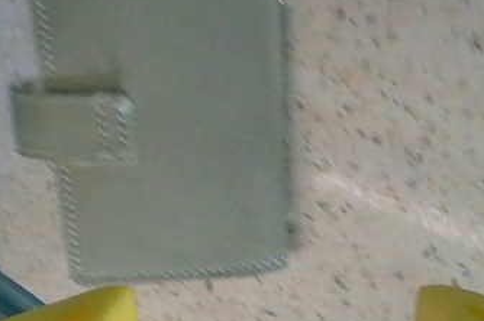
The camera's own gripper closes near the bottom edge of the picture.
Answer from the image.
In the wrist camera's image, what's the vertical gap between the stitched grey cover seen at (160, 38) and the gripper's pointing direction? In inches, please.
up by 0.6 inches
